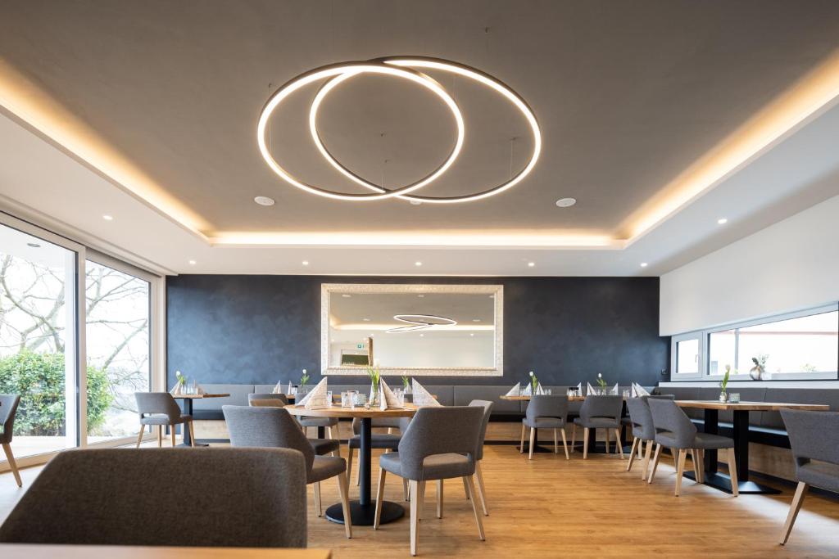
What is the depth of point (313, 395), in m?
4.04
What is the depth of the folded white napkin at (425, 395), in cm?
477.3
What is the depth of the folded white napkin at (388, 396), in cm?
395.6
